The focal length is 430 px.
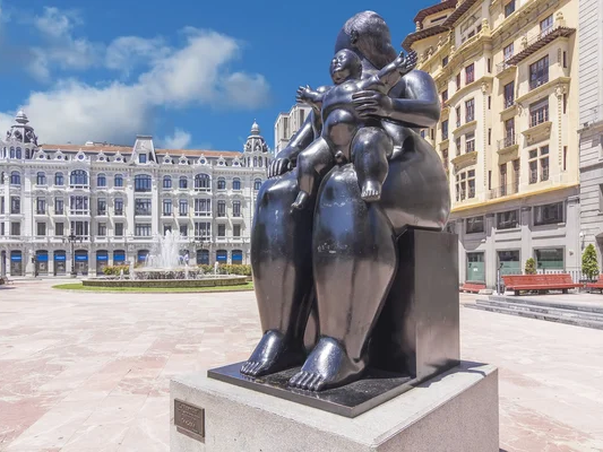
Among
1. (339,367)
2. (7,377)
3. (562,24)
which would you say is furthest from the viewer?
(562,24)

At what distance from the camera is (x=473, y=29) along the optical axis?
2856 cm

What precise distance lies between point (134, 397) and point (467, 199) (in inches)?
1114

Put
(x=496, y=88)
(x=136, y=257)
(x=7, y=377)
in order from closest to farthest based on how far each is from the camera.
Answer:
(x=7, y=377) → (x=496, y=88) → (x=136, y=257)

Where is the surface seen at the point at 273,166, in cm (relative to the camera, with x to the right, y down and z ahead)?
(-18, -37, 264)

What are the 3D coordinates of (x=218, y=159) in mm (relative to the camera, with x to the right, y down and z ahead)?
(-11576, -9273, 59707)

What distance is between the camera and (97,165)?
55.4 meters

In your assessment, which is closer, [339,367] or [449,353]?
[339,367]

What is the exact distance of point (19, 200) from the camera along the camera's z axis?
5295 centimetres

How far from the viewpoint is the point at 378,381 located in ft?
7.12

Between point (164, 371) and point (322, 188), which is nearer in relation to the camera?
point (322, 188)

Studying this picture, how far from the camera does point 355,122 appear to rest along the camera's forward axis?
2.23 m

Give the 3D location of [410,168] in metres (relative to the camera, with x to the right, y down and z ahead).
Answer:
(0.58, -0.31, 2.30)

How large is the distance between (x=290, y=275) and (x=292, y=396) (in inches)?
24.6

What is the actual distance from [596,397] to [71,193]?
2354 inches

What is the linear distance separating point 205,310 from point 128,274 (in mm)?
22720

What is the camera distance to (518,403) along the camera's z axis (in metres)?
4.32

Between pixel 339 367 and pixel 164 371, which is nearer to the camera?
pixel 339 367

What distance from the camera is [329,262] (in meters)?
2.09

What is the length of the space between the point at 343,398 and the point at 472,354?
5564 millimetres

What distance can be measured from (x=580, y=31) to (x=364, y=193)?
25.7 metres

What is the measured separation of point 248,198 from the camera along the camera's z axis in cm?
5973

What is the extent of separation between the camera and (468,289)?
23.4 m
